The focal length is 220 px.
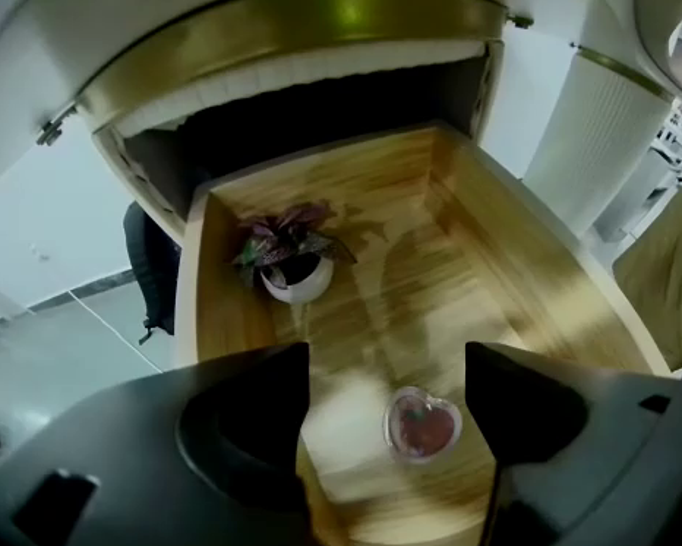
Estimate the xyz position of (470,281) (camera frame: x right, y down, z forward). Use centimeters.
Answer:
(12.1, 1.1, 18.6)

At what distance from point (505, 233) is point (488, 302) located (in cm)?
7.4

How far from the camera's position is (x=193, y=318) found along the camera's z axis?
0.353 feet

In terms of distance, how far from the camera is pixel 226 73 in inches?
2.53

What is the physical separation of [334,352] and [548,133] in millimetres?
747

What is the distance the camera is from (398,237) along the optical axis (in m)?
0.221

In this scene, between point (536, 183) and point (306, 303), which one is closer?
point (306, 303)

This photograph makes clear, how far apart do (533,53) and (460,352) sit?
603mm

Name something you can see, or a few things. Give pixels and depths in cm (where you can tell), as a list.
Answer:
- brass-coloured band (312, 16)
- heart-shaped makeup case (423, 426)
- small pot (299, 286): 17.2 cm
- drawer (420, 239): 21.6 cm

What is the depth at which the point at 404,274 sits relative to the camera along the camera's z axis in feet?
0.664

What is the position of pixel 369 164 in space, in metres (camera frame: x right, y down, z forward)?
(0.022, -0.093, 0.174)

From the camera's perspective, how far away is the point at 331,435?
158 mm

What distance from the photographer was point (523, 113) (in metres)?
0.349

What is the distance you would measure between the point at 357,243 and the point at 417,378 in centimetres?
13.7

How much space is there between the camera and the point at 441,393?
155 millimetres

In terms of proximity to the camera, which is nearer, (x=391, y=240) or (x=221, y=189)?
(x=221, y=189)

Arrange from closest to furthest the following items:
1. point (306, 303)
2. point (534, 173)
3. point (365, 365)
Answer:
1. point (365, 365)
2. point (306, 303)
3. point (534, 173)

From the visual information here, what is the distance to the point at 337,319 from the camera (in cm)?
19.5
